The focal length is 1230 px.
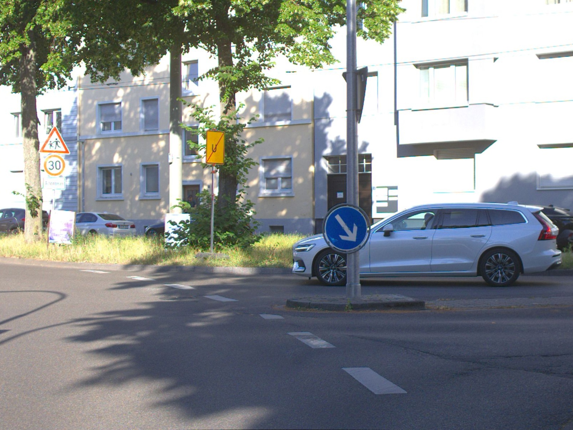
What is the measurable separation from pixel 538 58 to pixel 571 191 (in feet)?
15.4

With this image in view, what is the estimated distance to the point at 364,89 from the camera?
47.9m

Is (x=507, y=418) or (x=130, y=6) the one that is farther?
(x=130, y=6)

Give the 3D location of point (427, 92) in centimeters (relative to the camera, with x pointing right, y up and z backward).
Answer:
(514, 445, -4483)

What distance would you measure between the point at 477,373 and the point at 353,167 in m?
39.1

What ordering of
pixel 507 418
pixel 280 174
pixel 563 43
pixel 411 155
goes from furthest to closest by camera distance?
1. pixel 280 174
2. pixel 411 155
3. pixel 563 43
4. pixel 507 418

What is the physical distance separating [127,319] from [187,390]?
642 centimetres

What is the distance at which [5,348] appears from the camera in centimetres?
1284

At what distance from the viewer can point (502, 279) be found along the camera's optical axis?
20761 millimetres

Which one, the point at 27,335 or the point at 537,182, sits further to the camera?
the point at 537,182

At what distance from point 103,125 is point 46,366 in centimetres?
4730

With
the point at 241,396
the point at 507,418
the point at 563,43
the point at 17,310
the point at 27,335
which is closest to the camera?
the point at 507,418

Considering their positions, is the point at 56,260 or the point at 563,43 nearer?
the point at 56,260

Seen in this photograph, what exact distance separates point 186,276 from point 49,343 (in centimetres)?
1183

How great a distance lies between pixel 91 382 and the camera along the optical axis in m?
10.3

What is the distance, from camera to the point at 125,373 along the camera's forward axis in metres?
10.8

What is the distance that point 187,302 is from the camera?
1871 cm

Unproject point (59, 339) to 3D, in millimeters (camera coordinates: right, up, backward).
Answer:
(-2510, -1362, -13530)

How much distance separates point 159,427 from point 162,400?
118 centimetres

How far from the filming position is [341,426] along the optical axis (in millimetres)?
8252

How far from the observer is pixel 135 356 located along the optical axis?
12049mm

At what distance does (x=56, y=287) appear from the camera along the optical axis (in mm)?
22382

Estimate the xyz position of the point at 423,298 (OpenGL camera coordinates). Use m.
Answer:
(2.06, -1.25, -18.52)
